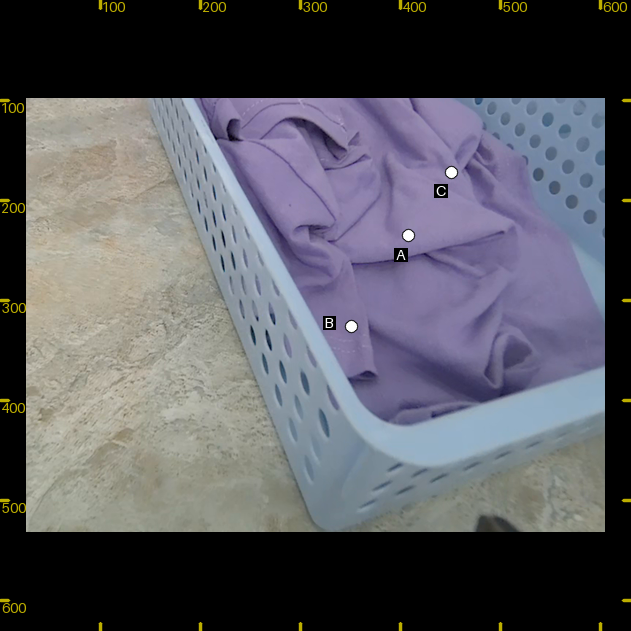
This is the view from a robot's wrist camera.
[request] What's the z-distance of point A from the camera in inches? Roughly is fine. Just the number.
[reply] 11
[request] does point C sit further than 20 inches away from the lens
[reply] No.
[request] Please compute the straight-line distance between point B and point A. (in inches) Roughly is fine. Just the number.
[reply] 3
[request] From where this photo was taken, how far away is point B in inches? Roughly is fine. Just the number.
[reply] 9
